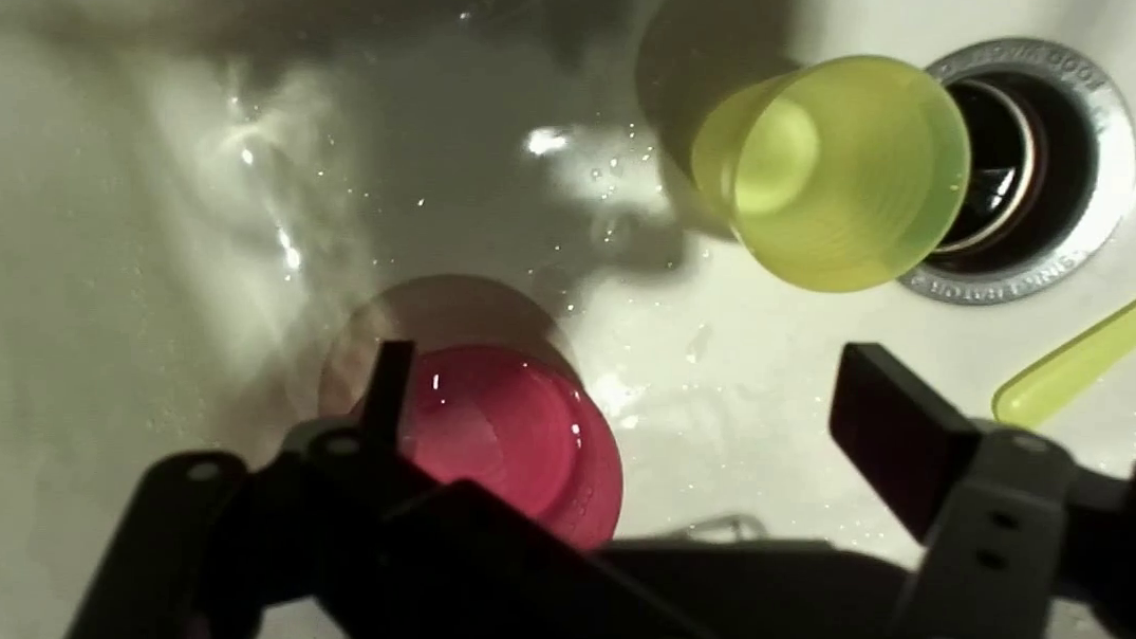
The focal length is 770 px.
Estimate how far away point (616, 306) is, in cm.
34.4
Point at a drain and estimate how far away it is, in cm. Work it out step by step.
Position in the image: (1035, 94)
Opposite edges: (1009, 300), (1043, 41)
Size in the image = sqrt((1043 - 1009)**2 + (300 - 41)**2) = 261 px
Real size ~ 10.7 cm
Depth = focal length * real size / size in the image = 770 * 10.7 / 261 = 31.6 cm
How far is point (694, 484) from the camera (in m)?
0.363
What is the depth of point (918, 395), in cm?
13.2
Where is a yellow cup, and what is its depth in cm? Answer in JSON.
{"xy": [833, 152], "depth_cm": 29.9}
